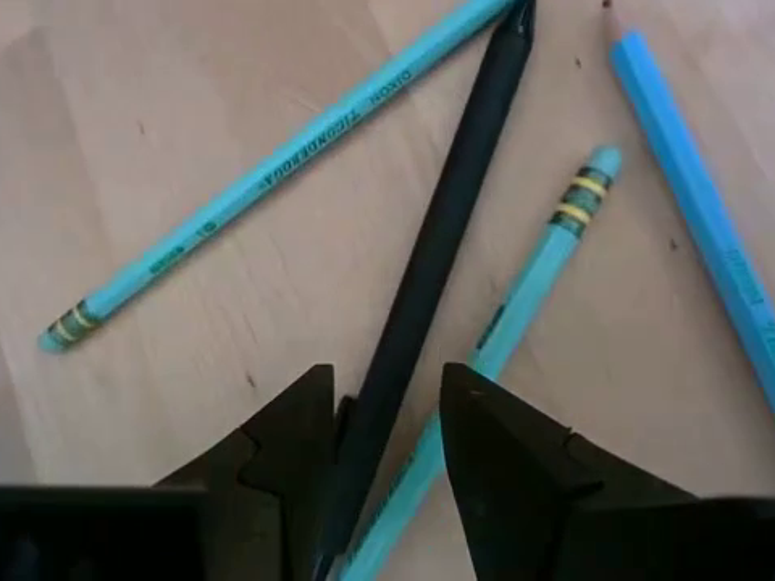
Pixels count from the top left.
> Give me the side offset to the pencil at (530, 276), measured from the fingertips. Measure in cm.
3.2 cm right
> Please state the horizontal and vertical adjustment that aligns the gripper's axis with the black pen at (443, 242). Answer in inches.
0.5 in right / 1.0 in up
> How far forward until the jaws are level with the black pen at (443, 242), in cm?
2.1 cm
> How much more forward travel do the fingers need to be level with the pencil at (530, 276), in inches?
0.5 in
